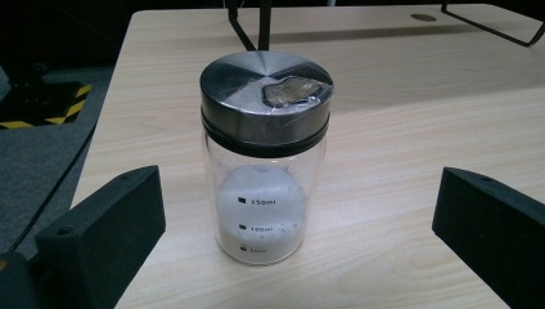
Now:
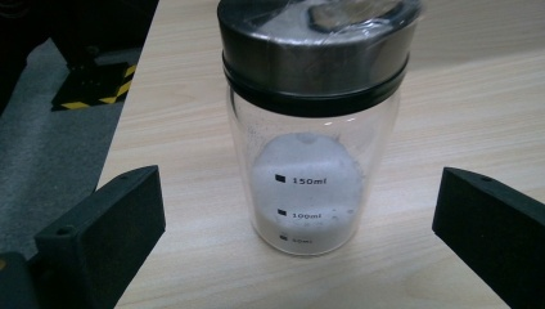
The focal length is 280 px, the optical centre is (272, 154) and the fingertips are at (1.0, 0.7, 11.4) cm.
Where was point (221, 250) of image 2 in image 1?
[189, 263]
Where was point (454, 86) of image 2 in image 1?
[380, 126]
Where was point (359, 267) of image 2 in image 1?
[303, 271]
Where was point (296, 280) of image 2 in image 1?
[253, 284]
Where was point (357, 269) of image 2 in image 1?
[302, 273]
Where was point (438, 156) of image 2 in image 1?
[366, 182]
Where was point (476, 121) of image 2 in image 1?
[395, 154]
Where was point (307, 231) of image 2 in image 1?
[262, 242]
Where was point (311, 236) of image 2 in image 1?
[265, 246]
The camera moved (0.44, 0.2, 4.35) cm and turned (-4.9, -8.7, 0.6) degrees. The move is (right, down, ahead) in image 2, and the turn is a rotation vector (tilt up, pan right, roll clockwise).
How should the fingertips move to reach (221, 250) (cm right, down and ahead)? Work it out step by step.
In image 1: (189, 263)
Lens distortion: small
Corrected for the turn = (189, 263) rotated by (4.9, 8.7, -0.6) degrees = (236, 234)
Shift in y = 234 - 250 = -16 px
Pixels from centre = 234 - 154 = 80 px
Depth = (focal length · move down - pixels from centre · move ahead) / shift = (280 · 0.2 - 80 · 4.35) / (-16) = (56 - 348) / (-16) = -292 / (-16) = 18.2 cm
Right of the camera = (x - centre x) · depth / focal length = (221 - 272) · 18.2 / 280 = -3.3 cm
Down from the camera = (y - centre y) · depth / focal length = (250 - 154) · 18.2 / 280 = 6.2 cm
From the fingertips = (right, down, depth) - fingertips = (-3.3, 6.2, 18.2) - (1.0, 0.7, 11.4) = (-4.3, 5.5, 6.8) cm
Would closing now pinch that exact spot? no
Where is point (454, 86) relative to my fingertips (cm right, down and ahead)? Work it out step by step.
In image 1: (380, 126)
Lens distortion: small, but there's too little parallax to triangulate reliably
Depth ≈ 26.7 cm
Right of the camera = (x - centre x) · depth / focal length = (454 - 272) · 26.7 / 280 = 17.4 cm
Down from the camera = (y - centre y) · depth / focal length = (86 - 154) · 26.7 / 280 = -6.5 cm
From the fingertips = (right, down, depth) - fingertips = (17.4, -6.5, 26.7) - (1.0, 0.7, 11.4) = (16.4, -7.2, 15.3) cm
Would closing now pinch that exact spot? no
